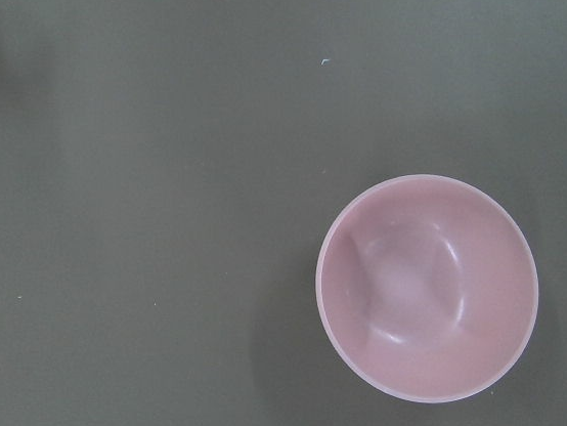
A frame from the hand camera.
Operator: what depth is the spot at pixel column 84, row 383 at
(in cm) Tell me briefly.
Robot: The camera sees the spot at pixel column 84, row 383 at a depth of 31 cm.
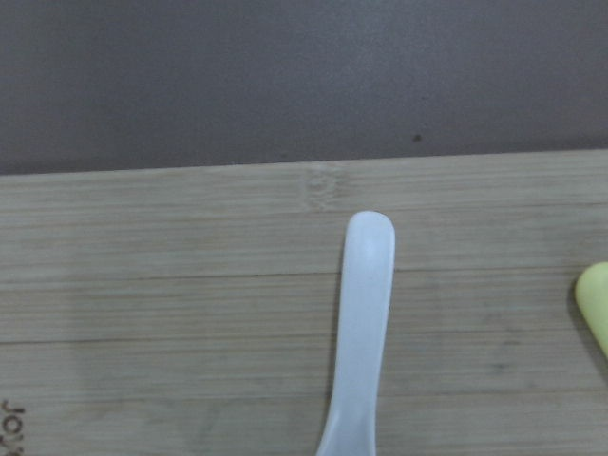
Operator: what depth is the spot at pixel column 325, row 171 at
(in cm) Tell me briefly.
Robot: The camera sees the spot at pixel column 325, row 171 at a depth of 16 cm.
